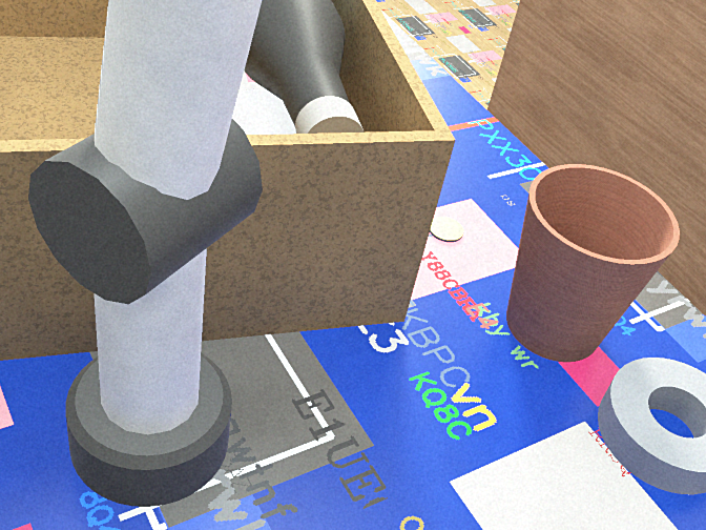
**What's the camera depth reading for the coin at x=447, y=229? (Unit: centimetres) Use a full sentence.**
The distance from the camera to the coin at x=447, y=229 is 53.3 cm.

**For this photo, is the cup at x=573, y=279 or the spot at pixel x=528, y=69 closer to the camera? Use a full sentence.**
Looking at the cup at x=573, y=279 and the spot at pixel x=528, y=69, what sits nearer the lens is the cup at x=573, y=279.

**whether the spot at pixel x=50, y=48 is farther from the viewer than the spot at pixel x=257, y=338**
yes

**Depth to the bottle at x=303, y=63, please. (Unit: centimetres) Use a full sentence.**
The picture puts the bottle at x=303, y=63 at a depth of 43.2 cm.

